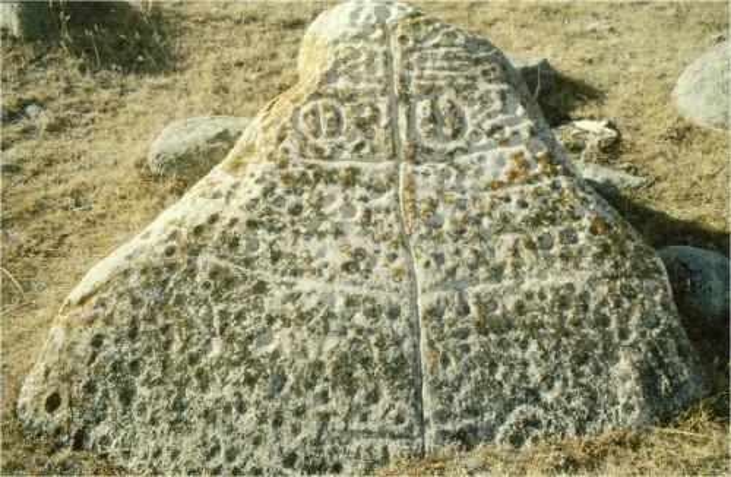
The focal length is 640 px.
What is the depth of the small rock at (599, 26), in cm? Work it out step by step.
Endpoints: (586, 27), (612, 26)
True span ≈ 34.4 cm
Apparent span = √((612 − 586)² + (27 − 26)²) = 26 px
Distance = focal length × true span ÷ apparent span = 640 × 34.4 ÷ 26 = 846.8 cm
